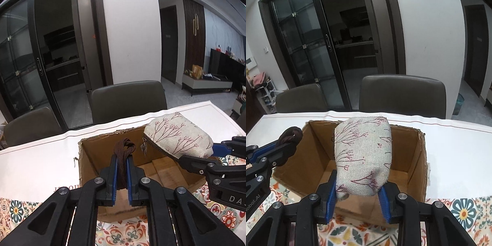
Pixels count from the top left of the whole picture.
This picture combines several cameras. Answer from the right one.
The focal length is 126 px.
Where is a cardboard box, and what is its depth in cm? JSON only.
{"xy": [416, 162], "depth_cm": 19.6}
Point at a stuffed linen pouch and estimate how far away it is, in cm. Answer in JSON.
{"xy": [363, 154], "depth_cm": 10.4}
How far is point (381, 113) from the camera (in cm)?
46.1
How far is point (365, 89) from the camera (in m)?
0.496
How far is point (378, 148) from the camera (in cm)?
10.7
